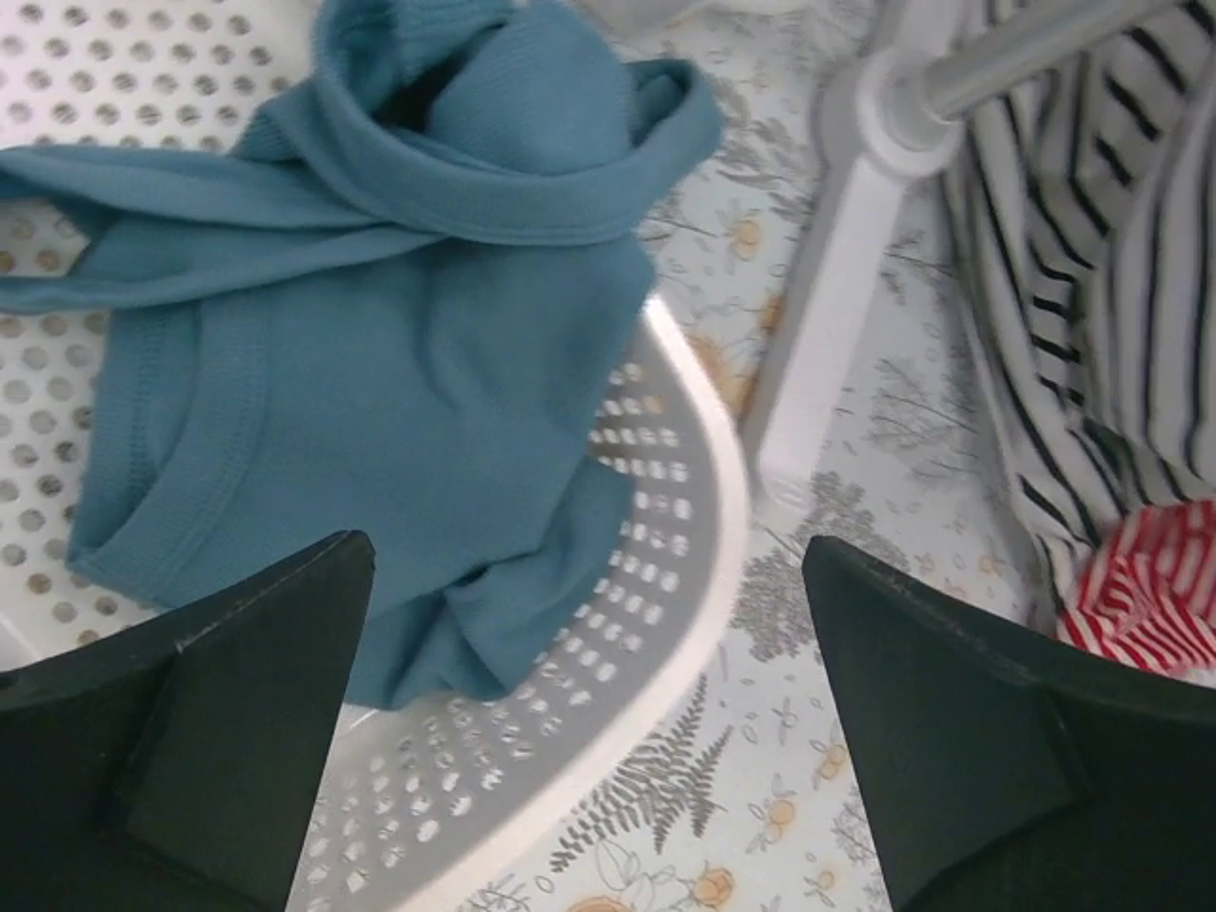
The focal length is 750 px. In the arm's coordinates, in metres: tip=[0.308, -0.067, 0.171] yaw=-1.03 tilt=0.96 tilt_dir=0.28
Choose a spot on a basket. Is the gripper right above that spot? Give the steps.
Basket: pixel (441, 789)
Where the gripper would land: (485, 527)
Error right in the picture ≈ -0.013 m
Error up in the picture ≈ -0.081 m
Picture right, in the arm's axes = (cos(yaw), sin(yaw)) = (cos(-1.03), sin(-1.03)) = (0.515, -0.857)
Picture up, in the arm's axes = (-sin(yaw), cos(yaw)) = (0.857, 0.515)
Move = error right × picture right + error up × picture up = -0.013 × (0.515, -0.857) + (-0.081) × (0.857, 0.515) = (-0.076, -0.031) m
Goal = tip + move = (0.308, -0.067) + (-0.076, -0.031) = (0.232, -0.098) m
Distance to move = √((-0.076)² + (-0.031)²) = 0.082 m
Lined up (within 0.02 m)? 0.082 ≥ 0.02, so no
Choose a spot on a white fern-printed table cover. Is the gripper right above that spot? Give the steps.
White fern-printed table cover: pixel (732, 808)
Where the gripper would land: (485, 527)
Error right in the picture ≈ 0.122 m
Error up in the picture ≈ -0.127 m
Picture right, in the arm's axes = (cos(yaw), sin(yaw)) = (cos(-1.03), sin(-1.03)) = (0.515, -0.857)
Picture up, in the arm's axes = (-sin(yaw), cos(yaw)) = (0.857, 0.515)
Move = error right × picture right + error up × picture up = 0.122 × (0.515, -0.857) + (-0.127) × (0.857, 0.515) = (-0.046, -0.170) m
Goal = tip + move = (0.308, -0.067) + (-0.046, -0.170) = (0.262, -0.237) m
Distance to move = √((-0.046)² + (-0.170)²) = 0.176 m
Lined up (within 0.02 m)? 0.176 ≥ 0.02, so no
